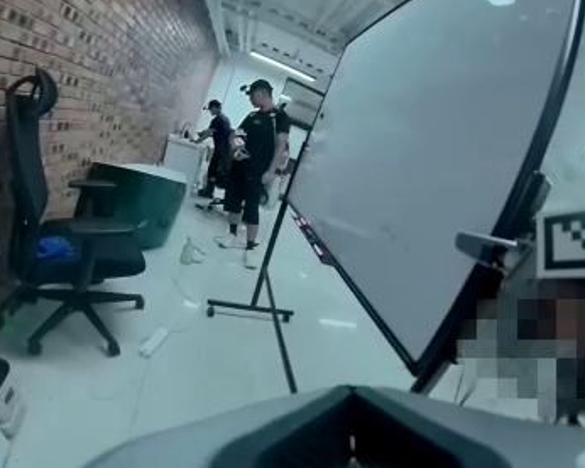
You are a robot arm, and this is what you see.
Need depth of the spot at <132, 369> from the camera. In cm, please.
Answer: 90.4
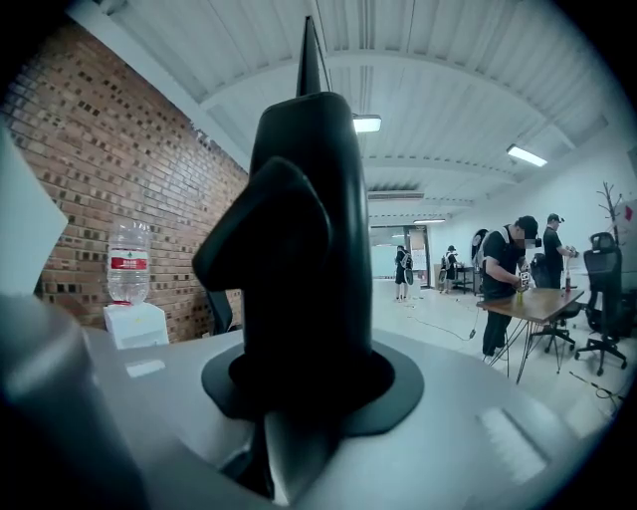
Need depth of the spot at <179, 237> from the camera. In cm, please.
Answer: 90.7
